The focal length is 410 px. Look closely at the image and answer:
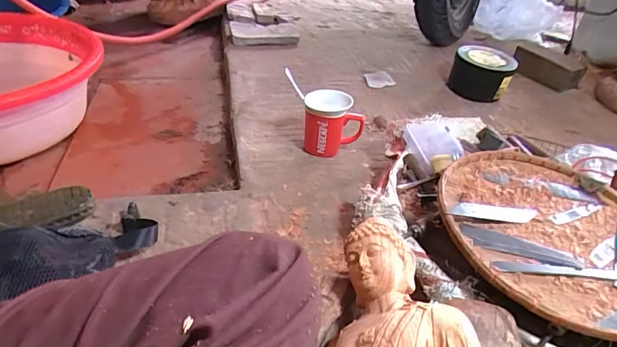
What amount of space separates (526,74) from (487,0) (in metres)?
0.415

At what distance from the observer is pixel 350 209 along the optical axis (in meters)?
0.677

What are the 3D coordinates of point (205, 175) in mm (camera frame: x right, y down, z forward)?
(-196, 3, 782)

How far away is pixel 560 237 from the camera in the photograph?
0.513 m

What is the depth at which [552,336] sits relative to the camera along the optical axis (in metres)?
0.422

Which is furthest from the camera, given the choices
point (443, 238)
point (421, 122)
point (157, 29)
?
point (157, 29)

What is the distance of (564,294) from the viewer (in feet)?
1.457

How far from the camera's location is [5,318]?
1.000 ft

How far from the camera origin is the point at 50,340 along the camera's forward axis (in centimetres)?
28.3

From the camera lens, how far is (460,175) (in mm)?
587

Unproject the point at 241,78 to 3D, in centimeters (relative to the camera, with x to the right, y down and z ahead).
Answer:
(-17.7, -25.0, 107.8)

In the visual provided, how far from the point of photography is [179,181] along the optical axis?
758mm

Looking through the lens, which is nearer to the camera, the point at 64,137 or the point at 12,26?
the point at 64,137

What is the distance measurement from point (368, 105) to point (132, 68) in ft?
2.205

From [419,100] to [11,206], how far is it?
86.3cm

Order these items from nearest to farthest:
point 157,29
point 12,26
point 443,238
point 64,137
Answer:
point 443,238
point 64,137
point 12,26
point 157,29

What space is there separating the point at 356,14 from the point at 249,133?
3.590ft

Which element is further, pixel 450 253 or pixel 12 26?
pixel 12 26

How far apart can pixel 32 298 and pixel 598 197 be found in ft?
2.277

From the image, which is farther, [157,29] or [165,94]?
[157,29]

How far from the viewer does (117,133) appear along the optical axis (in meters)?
0.913

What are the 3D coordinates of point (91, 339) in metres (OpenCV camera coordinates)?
(-0.148, 0.113, 0.281)

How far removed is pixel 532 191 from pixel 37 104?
33.32 inches
